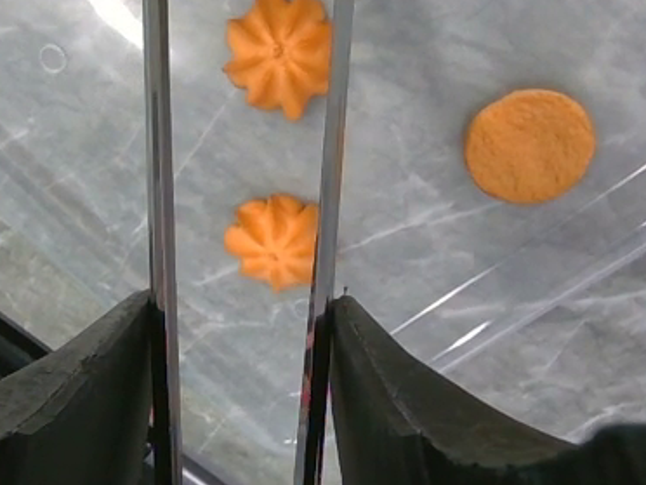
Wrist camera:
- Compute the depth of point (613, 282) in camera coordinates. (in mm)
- The depth is 275 mm.
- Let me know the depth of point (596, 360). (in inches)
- Point (596, 360) sits about 11.5 in away.
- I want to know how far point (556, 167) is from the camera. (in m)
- I'd estimate 0.247 m.
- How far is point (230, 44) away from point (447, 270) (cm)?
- approx 12.2 cm
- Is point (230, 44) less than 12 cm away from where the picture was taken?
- No
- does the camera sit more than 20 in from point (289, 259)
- No
